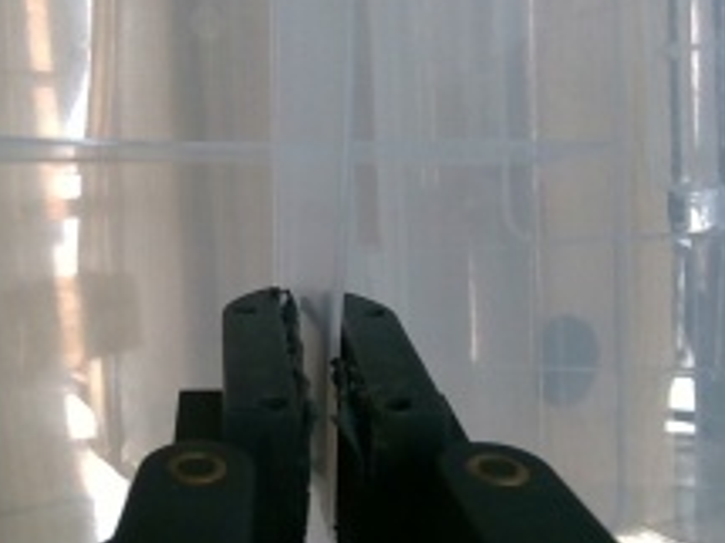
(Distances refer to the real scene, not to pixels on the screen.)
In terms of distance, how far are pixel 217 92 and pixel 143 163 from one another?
0.139 feet

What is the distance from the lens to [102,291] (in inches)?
10.65

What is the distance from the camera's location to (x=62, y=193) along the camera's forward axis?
26.4 cm

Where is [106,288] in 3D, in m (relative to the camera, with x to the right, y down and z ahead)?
(-0.099, 0.006, 0.271)

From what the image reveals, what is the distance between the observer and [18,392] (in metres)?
0.257

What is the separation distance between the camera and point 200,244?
28.5cm

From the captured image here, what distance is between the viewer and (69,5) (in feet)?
0.876

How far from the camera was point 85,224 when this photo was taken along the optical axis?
0.876 feet

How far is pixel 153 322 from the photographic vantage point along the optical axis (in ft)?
0.915

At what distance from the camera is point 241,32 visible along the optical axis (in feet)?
0.975

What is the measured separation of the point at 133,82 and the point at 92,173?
0.039 metres

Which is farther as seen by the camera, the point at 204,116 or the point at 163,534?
the point at 204,116

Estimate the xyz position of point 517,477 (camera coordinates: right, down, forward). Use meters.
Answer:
(0.015, 0.020, 0.075)

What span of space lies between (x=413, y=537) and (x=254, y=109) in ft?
0.803

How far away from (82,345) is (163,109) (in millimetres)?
97

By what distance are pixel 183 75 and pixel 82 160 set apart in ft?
0.173

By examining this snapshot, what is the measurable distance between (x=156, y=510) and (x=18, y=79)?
0.788ft

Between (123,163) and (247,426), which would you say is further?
(123,163)

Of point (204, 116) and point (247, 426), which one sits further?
point (204, 116)

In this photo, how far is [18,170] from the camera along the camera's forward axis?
256 mm

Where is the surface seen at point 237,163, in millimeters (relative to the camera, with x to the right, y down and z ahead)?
(-51, -44, 295)
